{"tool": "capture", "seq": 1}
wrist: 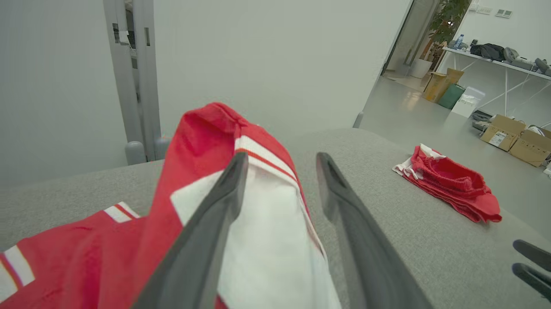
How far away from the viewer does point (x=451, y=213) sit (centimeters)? 33.5cm
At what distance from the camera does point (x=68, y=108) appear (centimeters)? 40.0cm
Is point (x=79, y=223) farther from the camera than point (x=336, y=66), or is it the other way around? point (x=336, y=66)
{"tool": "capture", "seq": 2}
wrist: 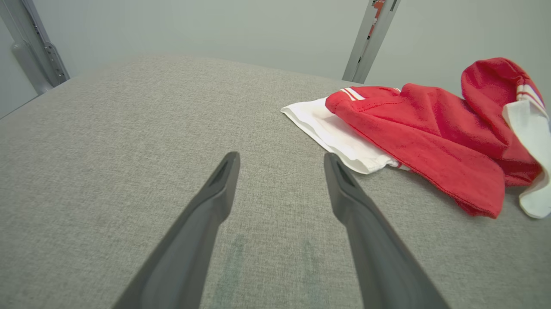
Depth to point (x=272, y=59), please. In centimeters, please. 65.4cm
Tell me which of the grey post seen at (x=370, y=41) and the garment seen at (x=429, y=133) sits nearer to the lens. the garment
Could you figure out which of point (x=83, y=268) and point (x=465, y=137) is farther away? point (x=465, y=137)
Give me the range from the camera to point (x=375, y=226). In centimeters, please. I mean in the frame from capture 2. 6.8cm
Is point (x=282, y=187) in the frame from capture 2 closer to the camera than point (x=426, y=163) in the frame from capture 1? yes
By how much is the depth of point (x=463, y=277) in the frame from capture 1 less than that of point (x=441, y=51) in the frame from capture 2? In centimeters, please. 37.8cm
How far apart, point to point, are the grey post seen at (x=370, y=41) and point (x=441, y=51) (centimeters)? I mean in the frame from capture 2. 21.8cm
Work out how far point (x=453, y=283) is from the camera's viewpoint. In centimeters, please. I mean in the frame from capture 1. 22.1cm
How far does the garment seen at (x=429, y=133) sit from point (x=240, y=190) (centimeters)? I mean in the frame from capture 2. 20.5cm
